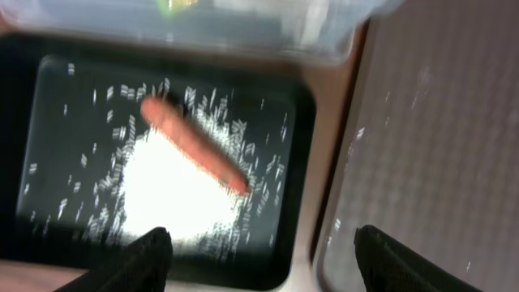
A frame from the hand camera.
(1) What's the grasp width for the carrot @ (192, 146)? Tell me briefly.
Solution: Roughly 2.3 cm.
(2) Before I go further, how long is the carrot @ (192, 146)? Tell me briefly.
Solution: Around 12.1 cm, longest side.
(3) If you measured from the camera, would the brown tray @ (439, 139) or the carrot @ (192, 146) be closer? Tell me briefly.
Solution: Going with the carrot.
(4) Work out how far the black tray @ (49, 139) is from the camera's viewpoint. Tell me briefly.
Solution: The camera is 24.5 cm from the black tray @ (49, 139).
